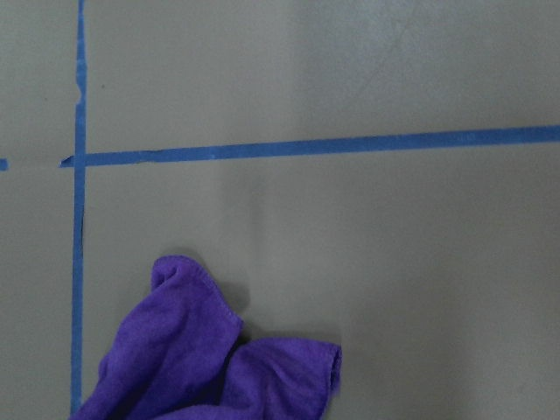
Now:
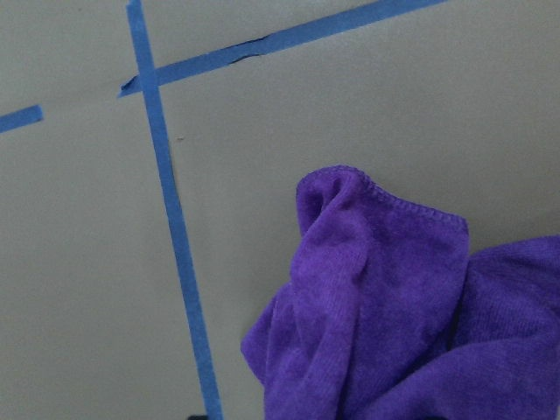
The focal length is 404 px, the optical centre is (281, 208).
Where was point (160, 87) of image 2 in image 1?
[86, 168]
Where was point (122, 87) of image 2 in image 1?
[62, 161]
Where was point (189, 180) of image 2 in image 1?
[92, 238]
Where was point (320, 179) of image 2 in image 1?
[166, 263]
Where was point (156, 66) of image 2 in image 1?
[86, 152]
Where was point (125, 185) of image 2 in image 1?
[50, 231]
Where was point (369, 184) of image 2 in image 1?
[201, 274]
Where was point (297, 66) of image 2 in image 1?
[177, 177]
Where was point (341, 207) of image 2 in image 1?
[170, 287]
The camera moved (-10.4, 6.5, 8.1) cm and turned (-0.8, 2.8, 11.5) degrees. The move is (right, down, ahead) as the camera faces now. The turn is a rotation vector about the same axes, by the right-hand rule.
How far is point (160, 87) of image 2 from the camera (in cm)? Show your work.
In image 1: (86, 168)
Lens distortion: small
With the camera's turn undone = (86, 168) rotated by (0.8, -2.8, -11.5) degrees = (56, 204)
Parallax in y = 204 - 87 = 117 px
Pixels from centre = 204 - 208 = -4 px
Depth = (focal length · move down - pixels from centre · move ahead) / parallax = (404 · 6.5 - (-4) · 8.1) / 117 = (2626 - (-32.4)) / 117 = 2658.4 / 117 = 22.7 cm
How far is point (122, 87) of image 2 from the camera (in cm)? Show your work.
In image 1: (62, 161)
Lens distortion: small
With the camera's turn undone = (62, 161) rotated by (0.8, -2.8, -11.5) degrees = (30, 202)
Parallax in y = 202 - 87 = 115 px
Pixels from centre = 202 - 208 = -6 px
Depth = (focal length · move down - pixels from centre · move ahead) / parallax = (404 · 6.5 - (-6) · 8.1) / 115 = (2626 - (-48.6)) / 115 = 2674.6 / 115 = 23.3 cm
